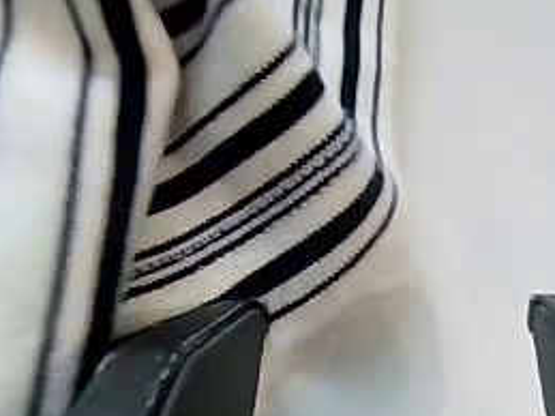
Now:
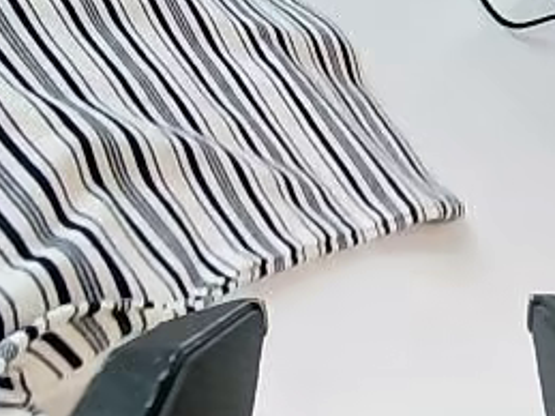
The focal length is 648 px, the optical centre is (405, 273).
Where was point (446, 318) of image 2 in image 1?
out of view
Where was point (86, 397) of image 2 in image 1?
on the gripper
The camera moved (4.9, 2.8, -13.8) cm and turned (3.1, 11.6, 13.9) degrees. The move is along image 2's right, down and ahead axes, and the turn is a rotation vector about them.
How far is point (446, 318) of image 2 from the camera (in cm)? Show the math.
Match in image 1: out of view, so can't triangulate
Depth ~ 29.8 cm
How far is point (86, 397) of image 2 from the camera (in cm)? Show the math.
Match in image 1: it moves with the camera, so can't triangulate
Depth ~ 7.0 cm
